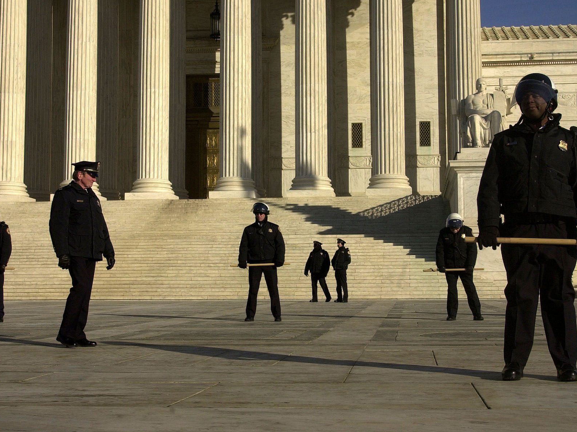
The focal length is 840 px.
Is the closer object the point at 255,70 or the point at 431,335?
the point at 431,335

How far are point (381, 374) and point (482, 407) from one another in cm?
179

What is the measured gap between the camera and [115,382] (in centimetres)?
643

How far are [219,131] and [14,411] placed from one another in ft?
114

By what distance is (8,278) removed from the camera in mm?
27026

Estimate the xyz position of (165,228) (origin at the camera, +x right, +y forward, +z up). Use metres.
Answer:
(-4.84, 33.14, -0.48)

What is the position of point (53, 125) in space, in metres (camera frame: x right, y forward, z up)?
(-12.78, 45.85, 4.94)

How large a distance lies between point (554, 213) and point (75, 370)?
420cm

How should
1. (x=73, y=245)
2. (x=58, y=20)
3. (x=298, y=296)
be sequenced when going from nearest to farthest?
(x=73, y=245), (x=298, y=296), (x=58, y=20)

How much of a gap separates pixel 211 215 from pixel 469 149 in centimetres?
1124

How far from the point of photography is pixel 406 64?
4586cm

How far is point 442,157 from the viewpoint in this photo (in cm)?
4514

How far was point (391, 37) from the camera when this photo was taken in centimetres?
3792

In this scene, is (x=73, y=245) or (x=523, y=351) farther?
(x=73, y=245)

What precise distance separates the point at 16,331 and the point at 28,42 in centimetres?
3313

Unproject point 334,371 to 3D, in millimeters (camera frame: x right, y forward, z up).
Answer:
(381, 7067, -1300)

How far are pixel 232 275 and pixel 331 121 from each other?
16384 mm

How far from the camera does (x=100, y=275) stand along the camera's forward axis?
89.5 ft

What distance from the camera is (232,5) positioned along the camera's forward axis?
38.0m

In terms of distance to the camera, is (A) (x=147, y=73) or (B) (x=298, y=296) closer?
(B) (x=298, y=296)

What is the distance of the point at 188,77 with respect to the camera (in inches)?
1915

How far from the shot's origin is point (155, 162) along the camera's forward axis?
38173mm

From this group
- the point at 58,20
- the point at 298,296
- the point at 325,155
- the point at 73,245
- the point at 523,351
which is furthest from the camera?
the point at 58,20
